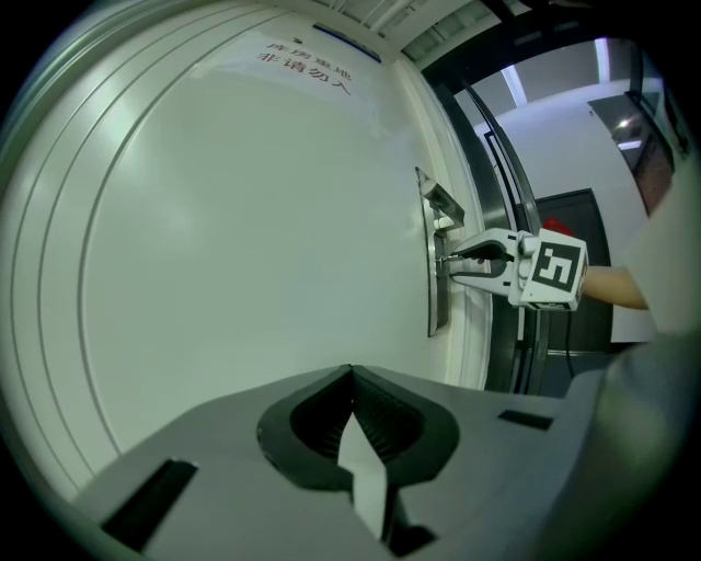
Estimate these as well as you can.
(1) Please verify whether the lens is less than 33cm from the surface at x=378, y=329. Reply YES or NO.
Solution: YES
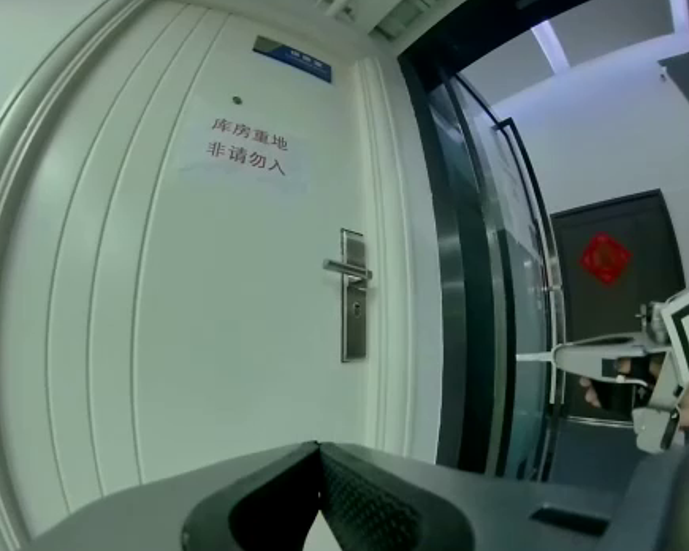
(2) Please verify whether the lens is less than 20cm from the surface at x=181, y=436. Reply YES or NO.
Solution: NO
